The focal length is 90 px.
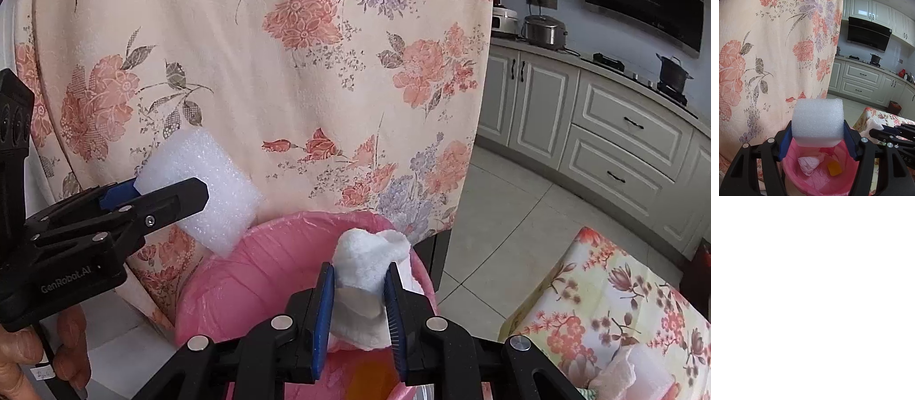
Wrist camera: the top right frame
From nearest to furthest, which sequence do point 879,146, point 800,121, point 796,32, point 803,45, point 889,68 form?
point 879,146
point 800,121
point 796,32
point 803,45
point 889,68

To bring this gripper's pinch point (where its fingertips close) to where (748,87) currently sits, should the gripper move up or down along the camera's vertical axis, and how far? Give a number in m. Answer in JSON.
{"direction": "up", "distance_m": 0.053}

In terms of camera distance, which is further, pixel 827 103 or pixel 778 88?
pixel 778 88

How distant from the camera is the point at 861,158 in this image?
0.059 metres

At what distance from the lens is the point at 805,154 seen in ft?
1.089

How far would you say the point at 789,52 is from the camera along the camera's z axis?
199 mm

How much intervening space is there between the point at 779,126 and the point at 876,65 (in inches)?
72.51

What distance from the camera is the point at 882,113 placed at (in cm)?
47.7

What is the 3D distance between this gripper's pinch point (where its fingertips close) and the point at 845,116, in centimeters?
132.7

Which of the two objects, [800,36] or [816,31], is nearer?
[800,36]

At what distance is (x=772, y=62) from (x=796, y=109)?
12.0 cm

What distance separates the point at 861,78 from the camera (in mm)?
1531

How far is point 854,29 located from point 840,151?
2027 mm

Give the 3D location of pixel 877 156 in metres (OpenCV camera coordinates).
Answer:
(0.055, 0.053, 0.059)

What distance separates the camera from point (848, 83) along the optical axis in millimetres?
1665

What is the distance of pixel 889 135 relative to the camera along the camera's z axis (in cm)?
11.3

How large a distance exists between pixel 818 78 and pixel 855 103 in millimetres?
1522

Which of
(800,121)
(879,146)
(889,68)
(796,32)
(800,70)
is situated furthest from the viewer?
(889,68)

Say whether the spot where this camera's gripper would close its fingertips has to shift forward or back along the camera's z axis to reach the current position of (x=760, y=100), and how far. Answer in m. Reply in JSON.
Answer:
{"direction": "forward", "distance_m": 0.031}

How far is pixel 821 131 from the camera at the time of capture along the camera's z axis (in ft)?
0.309

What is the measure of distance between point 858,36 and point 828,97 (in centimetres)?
146.6

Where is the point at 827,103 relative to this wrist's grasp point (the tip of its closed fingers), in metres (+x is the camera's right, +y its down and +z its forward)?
(0.011, -0.030, -0.017)

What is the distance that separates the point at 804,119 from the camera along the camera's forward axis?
101 millimetres

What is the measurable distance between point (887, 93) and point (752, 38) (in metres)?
1.969

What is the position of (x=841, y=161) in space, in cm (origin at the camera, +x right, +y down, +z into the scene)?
(10.6, 27.2, 32.4)

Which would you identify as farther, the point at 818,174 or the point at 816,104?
the point at 818,174

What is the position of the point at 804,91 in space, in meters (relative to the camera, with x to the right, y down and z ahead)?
(-0.041, -0.022, 0.307)
